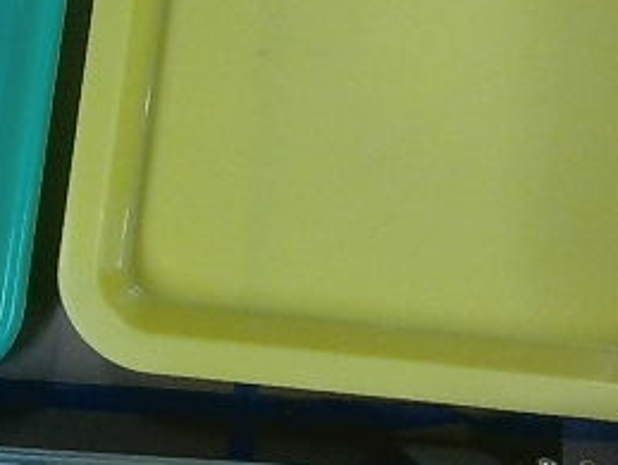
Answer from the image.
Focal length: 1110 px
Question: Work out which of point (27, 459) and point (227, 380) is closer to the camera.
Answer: point (27, 459)

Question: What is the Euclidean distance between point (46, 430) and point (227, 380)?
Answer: 2.8in

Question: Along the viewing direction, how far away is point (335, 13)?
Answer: About 17.1in from the camera.

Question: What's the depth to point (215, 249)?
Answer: Roughly 17.0in from the viewpoint.

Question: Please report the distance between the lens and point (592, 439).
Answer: Around 18.0in.

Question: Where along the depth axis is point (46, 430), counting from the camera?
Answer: I'd say 16.7in.

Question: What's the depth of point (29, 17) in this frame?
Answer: 15.8in from the camera.

